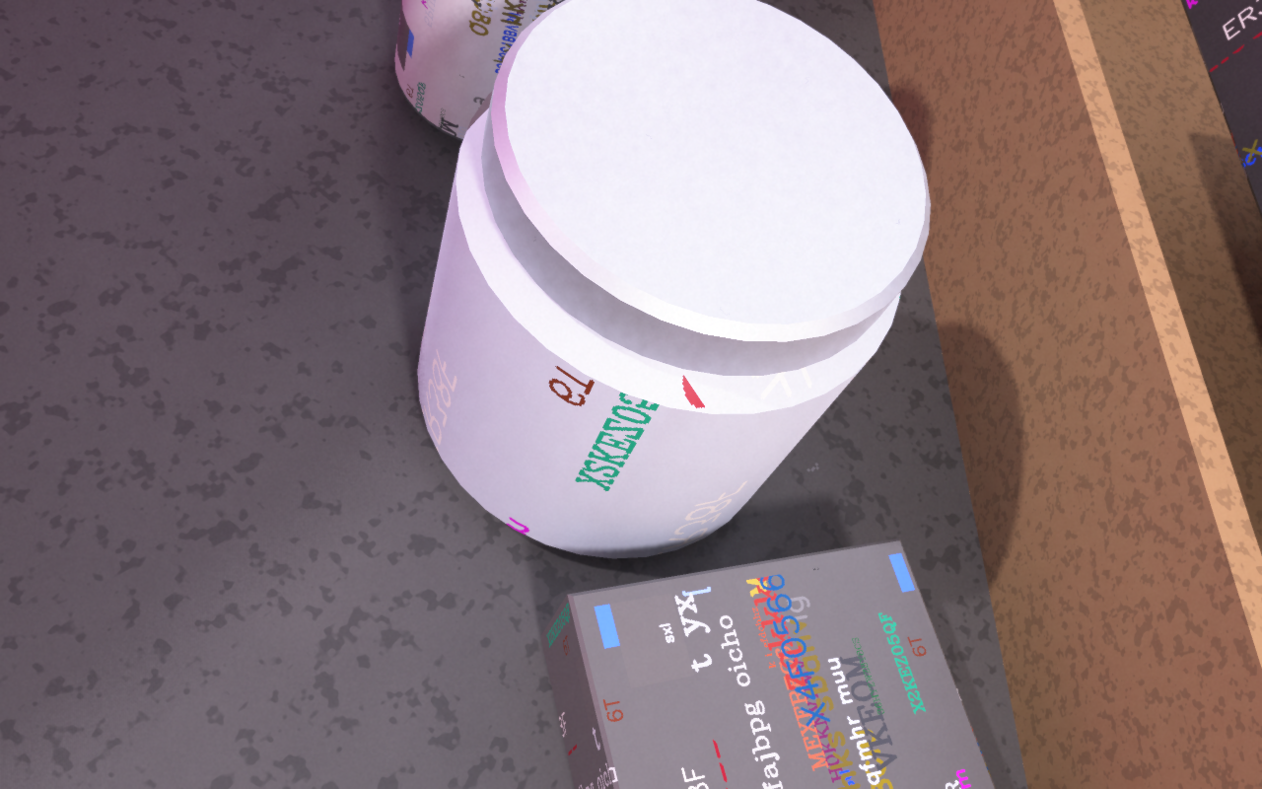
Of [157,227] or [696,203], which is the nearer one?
[696,203]

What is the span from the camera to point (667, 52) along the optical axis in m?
0.202

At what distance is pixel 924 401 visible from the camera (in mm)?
300

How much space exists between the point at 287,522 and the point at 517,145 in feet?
0.340

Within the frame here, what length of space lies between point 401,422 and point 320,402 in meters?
0.019

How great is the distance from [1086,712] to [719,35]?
0.521ft

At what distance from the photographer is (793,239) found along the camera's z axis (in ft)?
0.616

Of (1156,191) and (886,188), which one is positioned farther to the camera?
(1156,191)

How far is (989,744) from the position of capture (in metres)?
0.256

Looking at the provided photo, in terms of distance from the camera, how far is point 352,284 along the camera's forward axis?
271 millimetres

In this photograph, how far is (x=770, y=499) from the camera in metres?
0.273

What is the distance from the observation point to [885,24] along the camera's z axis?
36.8 centimetres

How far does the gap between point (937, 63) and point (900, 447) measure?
0.395 feet

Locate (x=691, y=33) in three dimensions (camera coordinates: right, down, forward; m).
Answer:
(0.011, -0.067, 0.206)

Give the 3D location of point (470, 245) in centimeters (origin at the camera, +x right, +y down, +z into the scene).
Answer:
(-2.8, -2.6, 19.4)

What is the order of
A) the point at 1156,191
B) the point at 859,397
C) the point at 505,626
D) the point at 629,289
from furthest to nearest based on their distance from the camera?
the point at 1156,191
the point at 859,397
the point at 505,626
the point at 629,289

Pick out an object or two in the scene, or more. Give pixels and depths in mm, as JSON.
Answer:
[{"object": "jar", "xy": [661, 266], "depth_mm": 177}]

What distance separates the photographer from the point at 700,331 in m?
0.176
